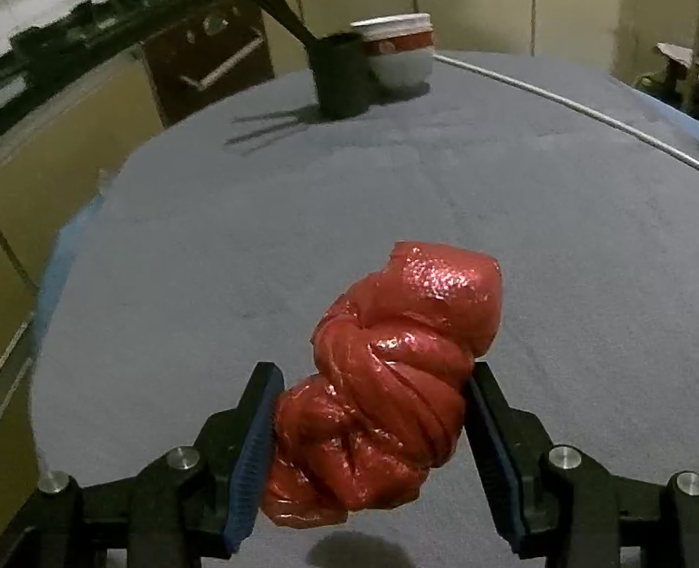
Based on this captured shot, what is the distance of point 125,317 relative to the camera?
0.352m

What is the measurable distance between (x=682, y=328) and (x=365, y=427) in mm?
297

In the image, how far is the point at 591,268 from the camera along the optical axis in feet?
1.056

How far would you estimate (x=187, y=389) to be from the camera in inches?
11.65

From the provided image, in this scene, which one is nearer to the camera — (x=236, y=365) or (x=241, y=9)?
(x=236, y=365)

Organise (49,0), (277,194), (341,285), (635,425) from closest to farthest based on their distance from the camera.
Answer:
(635,425) → (341,285) → (277,194) → (49,0)

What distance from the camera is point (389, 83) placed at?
1.867 ft

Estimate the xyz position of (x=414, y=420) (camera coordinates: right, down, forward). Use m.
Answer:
(0.014, 0.030, 0.095)

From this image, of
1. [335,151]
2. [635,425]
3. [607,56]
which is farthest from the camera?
[607,56]

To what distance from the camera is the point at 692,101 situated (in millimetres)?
828

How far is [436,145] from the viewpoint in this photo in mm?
481

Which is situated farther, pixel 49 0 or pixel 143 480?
pixel 49 0

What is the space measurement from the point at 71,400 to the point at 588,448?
0.366 metres

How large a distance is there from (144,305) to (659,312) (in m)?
0.420

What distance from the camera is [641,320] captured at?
0.280 meters

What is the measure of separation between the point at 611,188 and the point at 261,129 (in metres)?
0.445

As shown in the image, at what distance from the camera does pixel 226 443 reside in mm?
88

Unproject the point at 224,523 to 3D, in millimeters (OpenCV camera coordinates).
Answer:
(-22, 43, 69)

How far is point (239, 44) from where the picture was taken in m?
1.005

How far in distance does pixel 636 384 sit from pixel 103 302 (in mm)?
437

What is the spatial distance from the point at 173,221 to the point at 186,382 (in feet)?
0.685

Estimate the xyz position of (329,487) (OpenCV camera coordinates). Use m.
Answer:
(-0.005, 0.048, 0.097)
